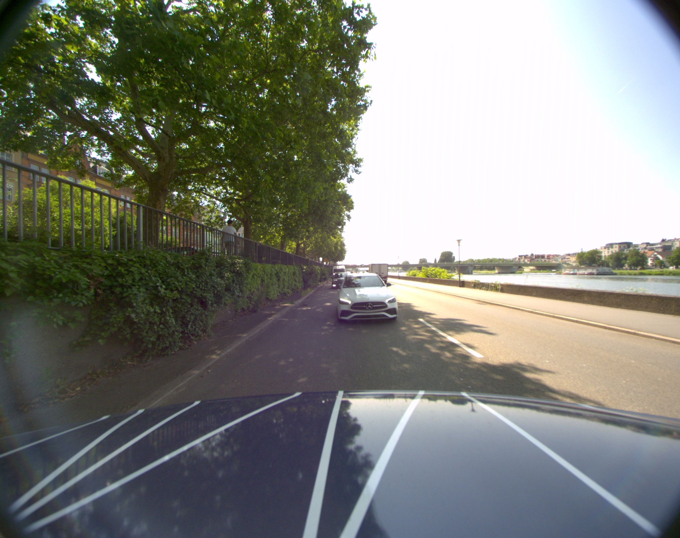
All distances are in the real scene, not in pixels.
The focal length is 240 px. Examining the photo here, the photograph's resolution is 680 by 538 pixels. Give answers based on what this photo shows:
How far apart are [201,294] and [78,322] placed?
1.84 meters

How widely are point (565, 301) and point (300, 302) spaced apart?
39.9 ft

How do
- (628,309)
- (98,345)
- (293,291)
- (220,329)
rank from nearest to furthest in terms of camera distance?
1. (98,345)
2. (220,329)
3. (628,309)
4. (293,291)

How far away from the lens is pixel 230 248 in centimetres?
782

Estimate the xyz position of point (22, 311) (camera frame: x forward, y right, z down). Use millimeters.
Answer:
(2470, -3298, 410)

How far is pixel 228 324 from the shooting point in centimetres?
722

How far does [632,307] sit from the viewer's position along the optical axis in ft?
26.4

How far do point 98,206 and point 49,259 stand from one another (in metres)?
1.02

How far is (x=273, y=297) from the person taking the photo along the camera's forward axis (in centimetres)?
1169

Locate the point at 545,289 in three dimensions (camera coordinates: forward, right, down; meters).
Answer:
(11.69, 9.98, 0.85)

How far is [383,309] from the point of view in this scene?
23.2 feet

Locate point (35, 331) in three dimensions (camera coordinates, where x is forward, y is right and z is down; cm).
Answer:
(251, -322, 63)

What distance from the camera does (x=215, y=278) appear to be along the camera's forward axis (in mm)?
5897

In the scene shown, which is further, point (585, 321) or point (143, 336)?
point (585, 321)

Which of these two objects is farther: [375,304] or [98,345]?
[375,304]

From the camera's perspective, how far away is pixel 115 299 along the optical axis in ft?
11.1

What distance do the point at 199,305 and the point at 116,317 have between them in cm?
146

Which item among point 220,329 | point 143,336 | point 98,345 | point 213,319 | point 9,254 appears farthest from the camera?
point 220,329

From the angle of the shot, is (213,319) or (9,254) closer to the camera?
(9,254)

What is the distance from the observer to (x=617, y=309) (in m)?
8.49

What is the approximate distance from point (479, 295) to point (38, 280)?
1689 centimetres

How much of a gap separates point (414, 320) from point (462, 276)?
59.8ft

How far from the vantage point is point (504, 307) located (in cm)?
1021
